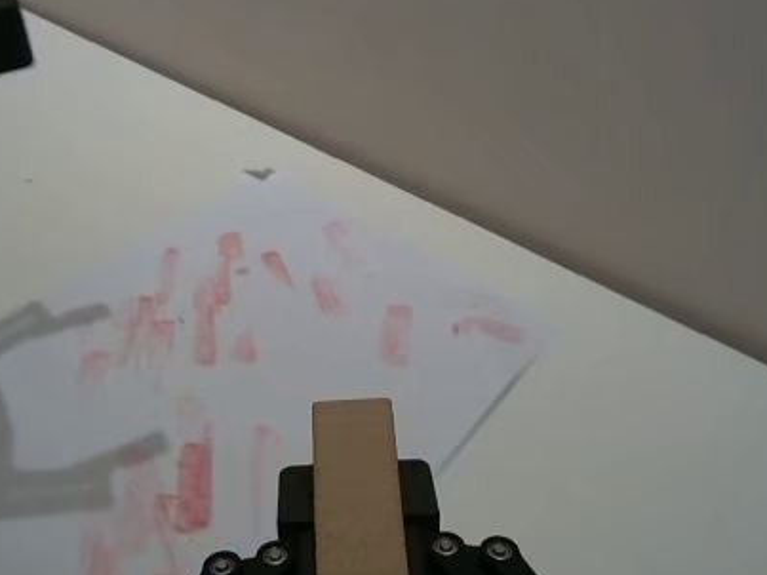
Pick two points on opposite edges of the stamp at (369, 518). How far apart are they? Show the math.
Real span ≈ 1.9 cm
Opposite edges: (312, 522), (407, 517)
Span in pixels = √((407 − 312)² + (522 − 517)²) = 95 px
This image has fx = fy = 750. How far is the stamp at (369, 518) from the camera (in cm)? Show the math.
Depth = focal length × real span / span in pixels = 750 × 1.9 / 95 = 15.0 cm
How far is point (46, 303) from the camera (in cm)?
37.4
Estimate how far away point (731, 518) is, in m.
0.31
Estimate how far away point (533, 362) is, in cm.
36.4
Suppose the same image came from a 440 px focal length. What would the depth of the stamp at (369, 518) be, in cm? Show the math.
Depth = focal length × real span / span in pixels = 440 × 1.9 / 95 = 8.8 cm
